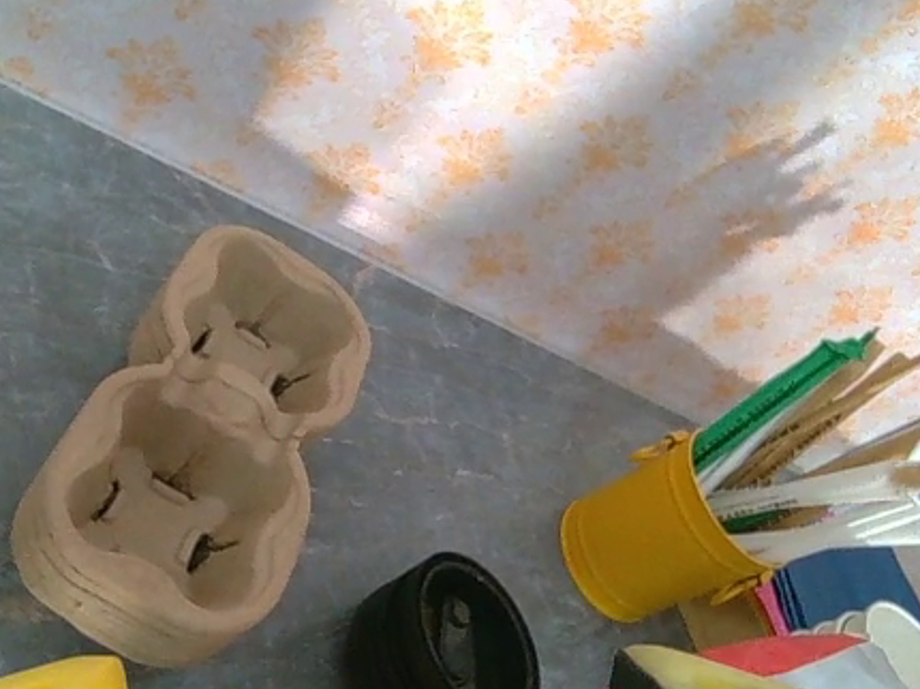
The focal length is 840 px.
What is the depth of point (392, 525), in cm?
50.8
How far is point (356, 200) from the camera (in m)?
0.616
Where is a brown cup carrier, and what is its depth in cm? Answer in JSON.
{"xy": [163, 514], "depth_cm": 37.6}
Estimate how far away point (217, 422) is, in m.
0.370
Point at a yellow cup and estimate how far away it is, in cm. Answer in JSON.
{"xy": [645, 542], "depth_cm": 53.1}
